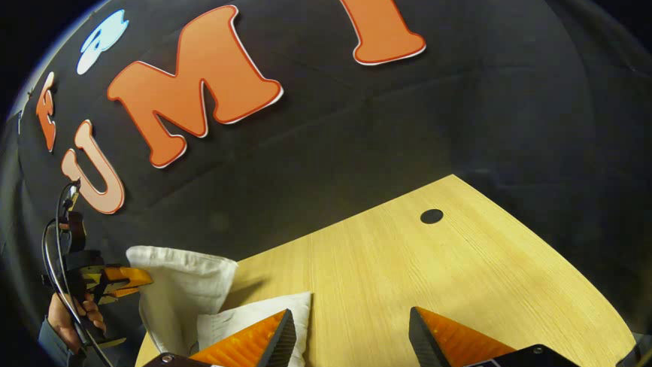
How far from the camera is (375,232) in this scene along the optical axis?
1.847 ft

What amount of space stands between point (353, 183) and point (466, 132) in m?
0.339

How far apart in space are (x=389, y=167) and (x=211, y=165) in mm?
433

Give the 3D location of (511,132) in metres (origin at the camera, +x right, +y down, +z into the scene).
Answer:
(0.471, -0.168, 0.475)

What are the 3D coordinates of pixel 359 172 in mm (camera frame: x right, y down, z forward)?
(81, -31, 589)

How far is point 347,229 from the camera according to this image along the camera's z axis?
24.53 inches

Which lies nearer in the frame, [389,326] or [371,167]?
[389,326]

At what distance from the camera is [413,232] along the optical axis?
497mm

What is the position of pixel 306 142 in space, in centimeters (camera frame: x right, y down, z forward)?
(-4.4, -10.4, 53.1)

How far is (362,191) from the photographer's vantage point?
62.2 centimetres

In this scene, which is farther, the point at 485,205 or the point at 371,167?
the point at 371,167

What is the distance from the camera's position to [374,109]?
0.499 m

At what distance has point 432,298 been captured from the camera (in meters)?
0.321

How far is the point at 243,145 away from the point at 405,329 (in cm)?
51.7

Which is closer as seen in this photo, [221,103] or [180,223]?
[221,103]

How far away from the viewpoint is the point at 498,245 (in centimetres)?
34.2

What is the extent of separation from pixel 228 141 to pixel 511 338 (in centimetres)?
65.7

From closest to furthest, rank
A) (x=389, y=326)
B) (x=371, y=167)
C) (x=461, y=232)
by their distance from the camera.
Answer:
(x=389, y=326)
(x=461, y=232)
(x=371, y=167)

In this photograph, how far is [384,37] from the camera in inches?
15.96

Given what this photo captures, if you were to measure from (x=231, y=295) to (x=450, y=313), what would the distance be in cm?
56.8

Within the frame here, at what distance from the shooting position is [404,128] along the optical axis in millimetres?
530

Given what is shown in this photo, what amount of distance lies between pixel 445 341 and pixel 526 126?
0.625 m

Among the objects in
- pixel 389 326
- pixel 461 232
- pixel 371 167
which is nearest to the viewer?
pixel 389 326
